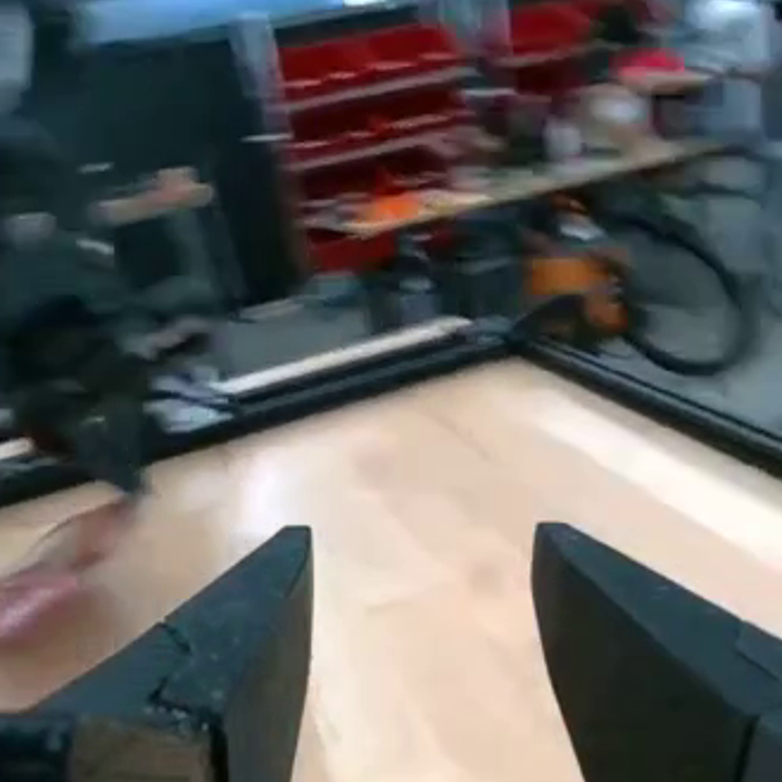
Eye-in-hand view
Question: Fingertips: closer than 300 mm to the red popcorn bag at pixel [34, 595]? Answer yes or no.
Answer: no

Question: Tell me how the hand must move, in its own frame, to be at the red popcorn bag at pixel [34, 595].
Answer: left by 212 mm; down by 222 mm; forward by 325 mm

